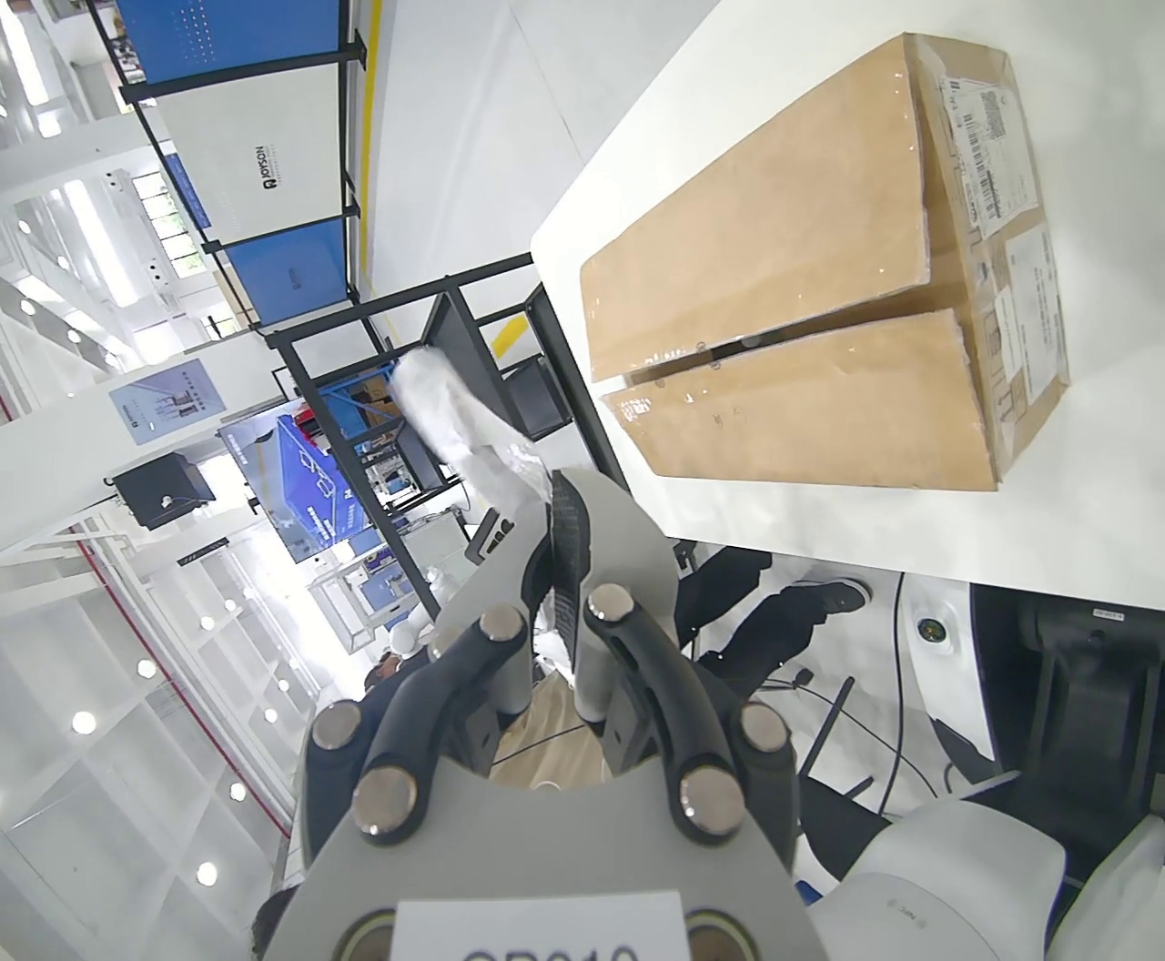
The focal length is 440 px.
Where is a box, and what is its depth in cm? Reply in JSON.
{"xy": [843, 301], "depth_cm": 23.3}
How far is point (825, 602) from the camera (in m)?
1.387
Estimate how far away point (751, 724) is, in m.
0.066
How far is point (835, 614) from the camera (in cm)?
151.5
